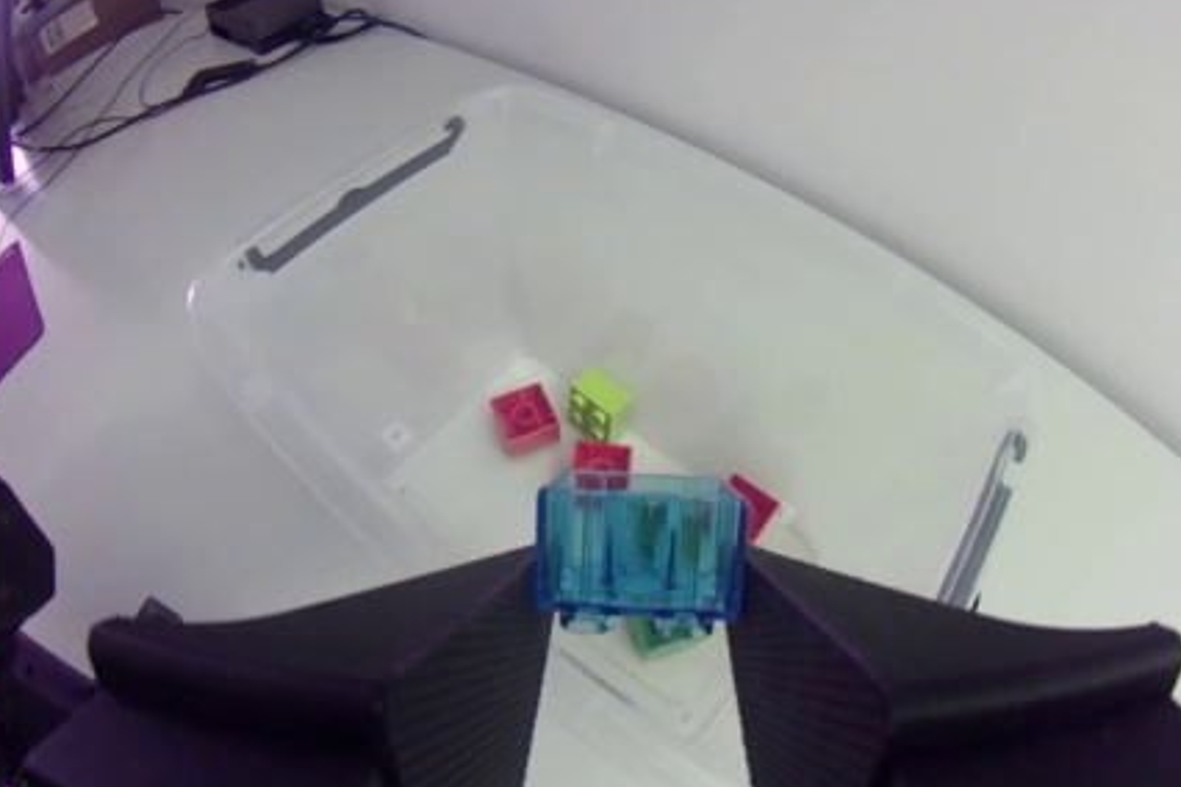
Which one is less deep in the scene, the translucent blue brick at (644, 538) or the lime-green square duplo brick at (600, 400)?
the translucent blue brick
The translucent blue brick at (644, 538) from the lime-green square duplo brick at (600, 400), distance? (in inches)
10.2 inches
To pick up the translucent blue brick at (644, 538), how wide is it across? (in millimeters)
22 millimeters
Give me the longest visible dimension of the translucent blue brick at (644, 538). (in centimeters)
3.1 centimeters
